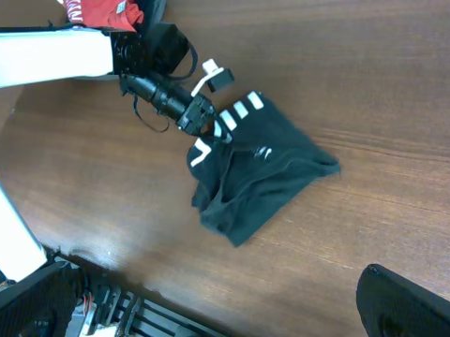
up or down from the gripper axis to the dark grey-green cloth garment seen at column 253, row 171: down
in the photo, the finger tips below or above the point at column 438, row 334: above
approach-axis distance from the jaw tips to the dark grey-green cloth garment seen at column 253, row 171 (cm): 38.8
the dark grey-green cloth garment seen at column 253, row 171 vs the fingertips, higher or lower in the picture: higher
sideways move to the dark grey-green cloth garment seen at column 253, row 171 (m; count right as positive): 0.059
